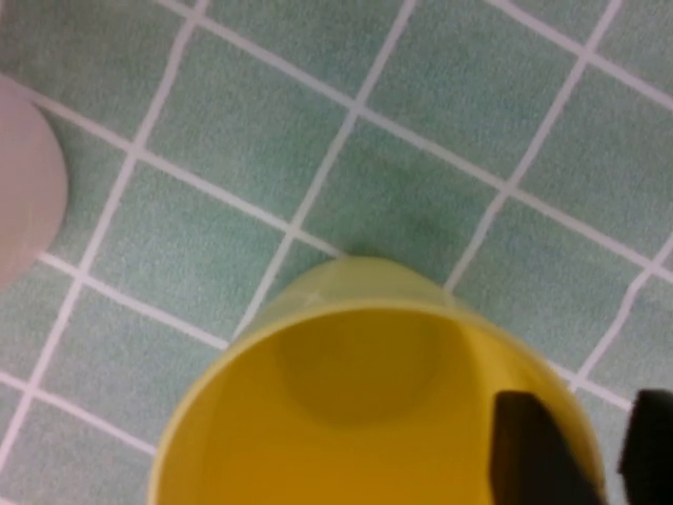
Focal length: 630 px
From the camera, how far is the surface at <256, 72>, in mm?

roughly 191 millimetres

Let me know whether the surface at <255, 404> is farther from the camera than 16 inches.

no

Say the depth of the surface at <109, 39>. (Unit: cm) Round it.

roughly 19 centimetres

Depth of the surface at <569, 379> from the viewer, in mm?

roughly 217 millimetres

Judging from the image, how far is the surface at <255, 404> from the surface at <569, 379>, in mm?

roughly 109 millimetres

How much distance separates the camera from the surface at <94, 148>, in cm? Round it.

roughly 19 centimetres

